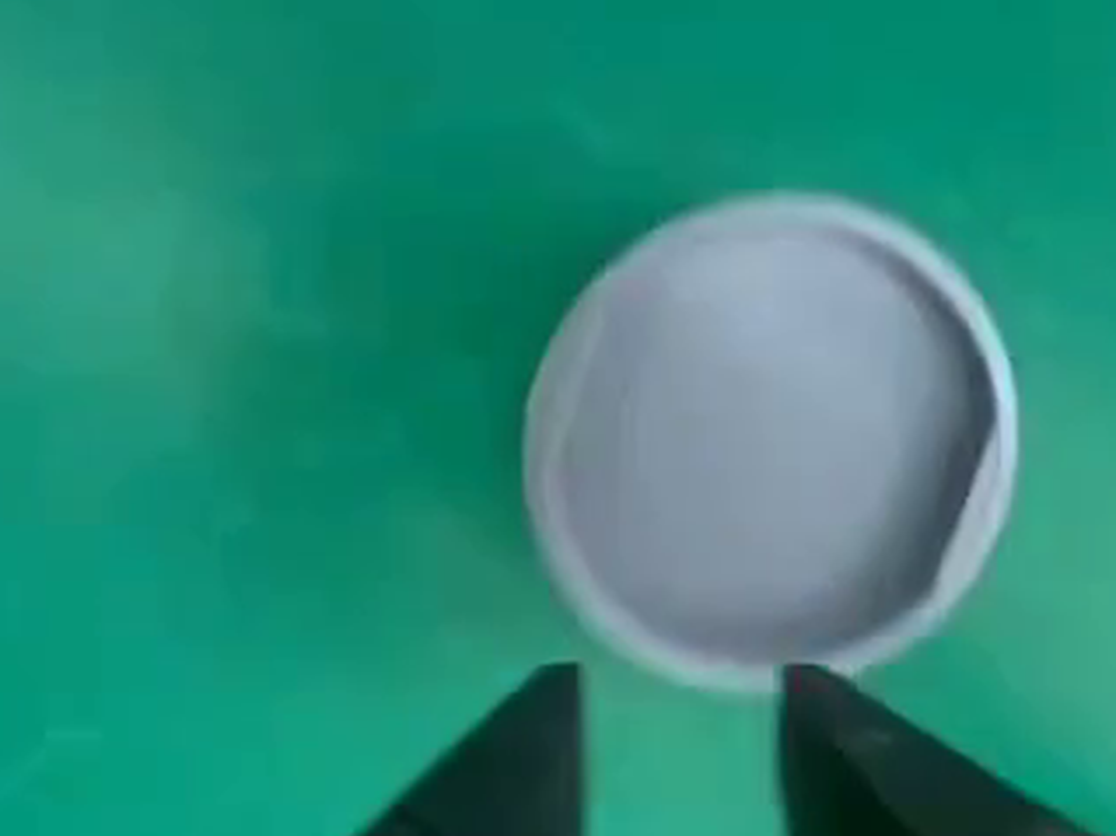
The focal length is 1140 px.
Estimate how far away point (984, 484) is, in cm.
16.0
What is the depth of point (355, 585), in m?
0.19
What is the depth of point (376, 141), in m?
0.18
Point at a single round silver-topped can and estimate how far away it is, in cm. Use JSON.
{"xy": [778, 487], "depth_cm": 16.0}
